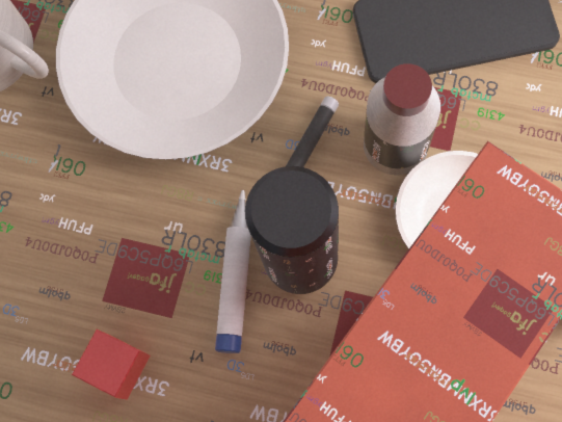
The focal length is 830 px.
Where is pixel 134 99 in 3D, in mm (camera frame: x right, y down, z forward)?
(-111, -84, 627)

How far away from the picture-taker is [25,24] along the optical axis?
2.099 ft

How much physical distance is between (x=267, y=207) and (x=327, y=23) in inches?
9.09

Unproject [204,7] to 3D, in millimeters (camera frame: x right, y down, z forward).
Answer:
(-60, -158, 644)

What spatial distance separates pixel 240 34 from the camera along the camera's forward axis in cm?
63.4

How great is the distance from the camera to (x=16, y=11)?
2.038ft

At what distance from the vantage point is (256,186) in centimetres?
46.8

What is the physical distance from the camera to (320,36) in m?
0.64

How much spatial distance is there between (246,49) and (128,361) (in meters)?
0.25

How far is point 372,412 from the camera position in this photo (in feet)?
0.94

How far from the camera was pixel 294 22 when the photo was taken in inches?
25.20

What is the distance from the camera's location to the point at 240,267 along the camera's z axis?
57.5cm

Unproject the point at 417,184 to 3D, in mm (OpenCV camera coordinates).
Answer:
(97, -19, 587)

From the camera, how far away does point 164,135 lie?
0.61 metres

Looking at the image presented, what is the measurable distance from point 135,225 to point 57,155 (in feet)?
0.27
